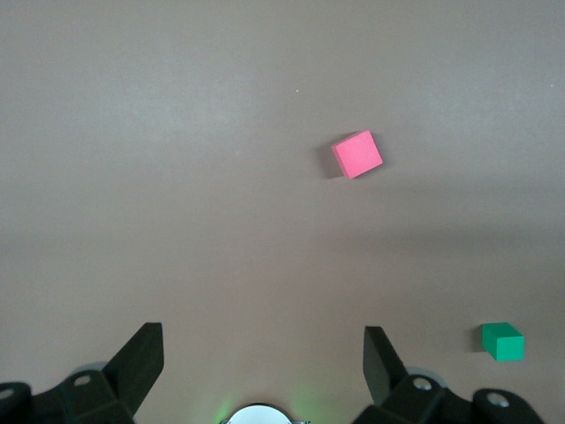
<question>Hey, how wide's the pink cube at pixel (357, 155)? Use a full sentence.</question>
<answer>The breadth of the pink cube at pixel (357, 155) is about 6.4 centimeters.</answer>
